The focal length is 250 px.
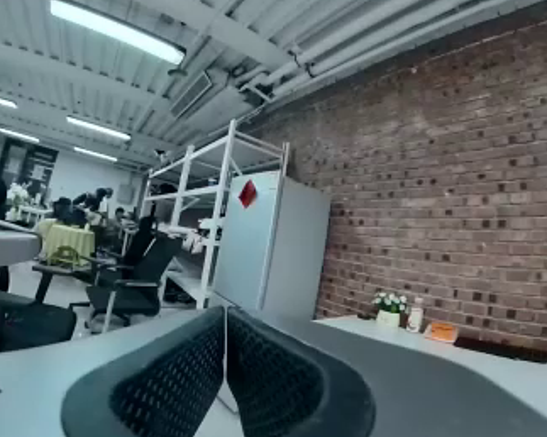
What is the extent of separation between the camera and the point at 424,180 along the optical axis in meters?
1.413

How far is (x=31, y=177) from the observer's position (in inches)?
155.14

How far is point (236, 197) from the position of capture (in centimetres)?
177.3

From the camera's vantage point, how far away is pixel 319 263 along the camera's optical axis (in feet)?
5.836

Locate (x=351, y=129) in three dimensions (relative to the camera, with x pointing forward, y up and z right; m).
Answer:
(1.861, 0.657, 0.603)

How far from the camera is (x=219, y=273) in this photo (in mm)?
1765

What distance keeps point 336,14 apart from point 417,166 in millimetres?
1365

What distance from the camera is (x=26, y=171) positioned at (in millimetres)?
3855

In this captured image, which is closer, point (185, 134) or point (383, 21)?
point (383, 21)

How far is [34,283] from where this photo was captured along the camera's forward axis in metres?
2.311

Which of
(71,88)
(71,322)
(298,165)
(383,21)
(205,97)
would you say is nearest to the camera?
(71,322)

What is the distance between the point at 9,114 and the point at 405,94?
656.0 cm

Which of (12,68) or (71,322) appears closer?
(71,322)

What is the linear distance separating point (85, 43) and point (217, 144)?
2182 mm

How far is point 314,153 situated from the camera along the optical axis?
2135 mm

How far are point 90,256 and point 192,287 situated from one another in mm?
2127

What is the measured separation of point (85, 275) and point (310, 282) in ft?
6.344

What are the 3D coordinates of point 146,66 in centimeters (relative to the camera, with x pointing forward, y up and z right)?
(256.5, 187.1, -152.9)

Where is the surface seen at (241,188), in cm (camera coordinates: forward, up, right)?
(174.3, 20.3, -21.9)

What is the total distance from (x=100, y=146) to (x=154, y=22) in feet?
11.755

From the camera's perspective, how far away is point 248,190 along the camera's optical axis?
64.59 inches

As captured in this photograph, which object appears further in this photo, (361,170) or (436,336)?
(361,170)

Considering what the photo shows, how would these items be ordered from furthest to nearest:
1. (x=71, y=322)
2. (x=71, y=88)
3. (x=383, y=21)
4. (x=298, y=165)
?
(x=71, y=88) → (x=298, y=165) → (x=383, y=21) → (x=71, y=322)
